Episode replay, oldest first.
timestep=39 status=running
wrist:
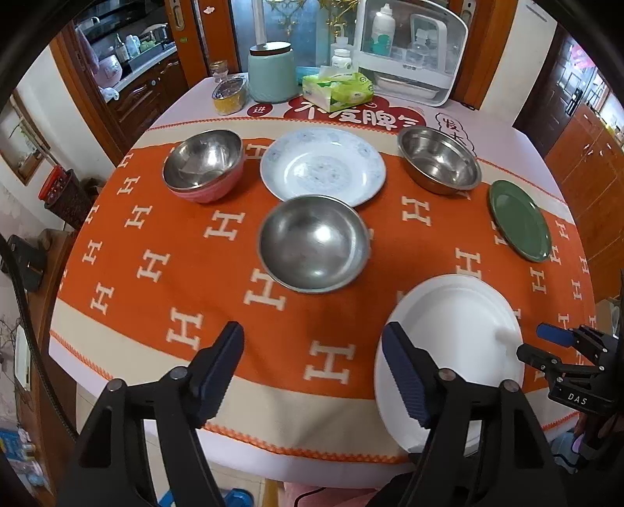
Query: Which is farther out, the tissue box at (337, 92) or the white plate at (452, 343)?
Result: tissue box
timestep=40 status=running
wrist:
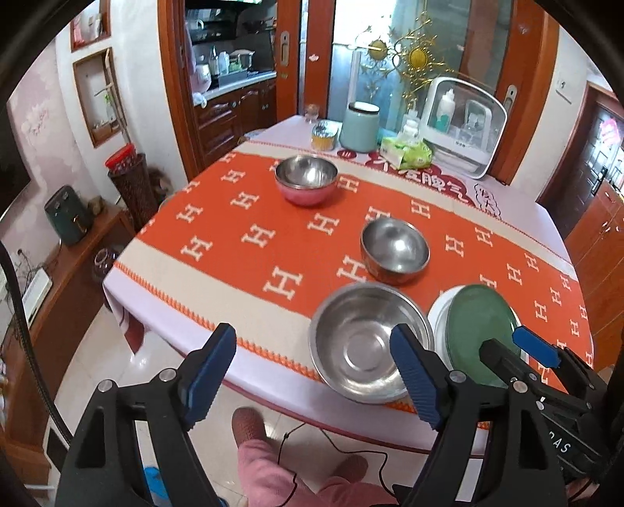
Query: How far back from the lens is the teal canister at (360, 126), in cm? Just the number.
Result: 57.3
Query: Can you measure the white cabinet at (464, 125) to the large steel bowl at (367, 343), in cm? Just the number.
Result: 71.4
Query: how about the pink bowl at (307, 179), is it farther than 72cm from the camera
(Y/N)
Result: N.
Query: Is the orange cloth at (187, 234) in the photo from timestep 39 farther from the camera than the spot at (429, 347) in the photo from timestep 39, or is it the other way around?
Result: orange cloth at (187, 234) in the photo from timestep 39
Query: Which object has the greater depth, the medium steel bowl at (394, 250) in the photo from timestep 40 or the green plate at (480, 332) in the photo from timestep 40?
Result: medium steel bowl
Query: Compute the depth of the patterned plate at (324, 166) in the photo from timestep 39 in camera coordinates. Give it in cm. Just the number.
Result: 34.6
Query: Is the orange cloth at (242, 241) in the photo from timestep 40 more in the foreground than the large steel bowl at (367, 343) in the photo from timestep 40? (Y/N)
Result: N.
